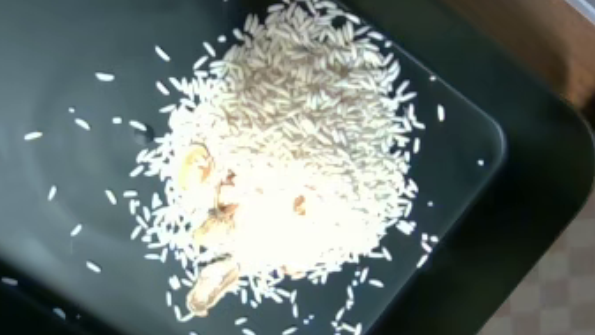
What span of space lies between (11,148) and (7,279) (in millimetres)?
53

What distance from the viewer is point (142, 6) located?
20.5 cm

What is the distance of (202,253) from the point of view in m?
0.225

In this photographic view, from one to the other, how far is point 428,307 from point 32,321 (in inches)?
6.23

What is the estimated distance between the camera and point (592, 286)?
260 mm

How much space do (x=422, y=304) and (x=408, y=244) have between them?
25 mm

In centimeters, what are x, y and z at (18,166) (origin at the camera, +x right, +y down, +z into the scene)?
(-10.7, 0.0, 20.8)

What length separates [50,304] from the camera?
220 millimetres

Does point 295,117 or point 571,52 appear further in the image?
point 571,52

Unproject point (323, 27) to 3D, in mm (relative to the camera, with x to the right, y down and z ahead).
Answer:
(9, -52, 218)

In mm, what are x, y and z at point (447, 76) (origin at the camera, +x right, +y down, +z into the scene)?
(55, -34, 229)

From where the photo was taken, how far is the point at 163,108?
0.213m

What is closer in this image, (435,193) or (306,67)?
(306,67)

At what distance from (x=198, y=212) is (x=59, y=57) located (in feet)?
0.258

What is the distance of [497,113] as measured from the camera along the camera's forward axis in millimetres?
234

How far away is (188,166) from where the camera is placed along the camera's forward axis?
0.216 meters

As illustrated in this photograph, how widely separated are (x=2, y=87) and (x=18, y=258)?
68mm

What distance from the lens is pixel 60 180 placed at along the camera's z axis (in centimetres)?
21.1

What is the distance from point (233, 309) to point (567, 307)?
14.2cm

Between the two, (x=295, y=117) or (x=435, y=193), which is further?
(x=435, y=193)

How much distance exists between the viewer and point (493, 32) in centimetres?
23.4
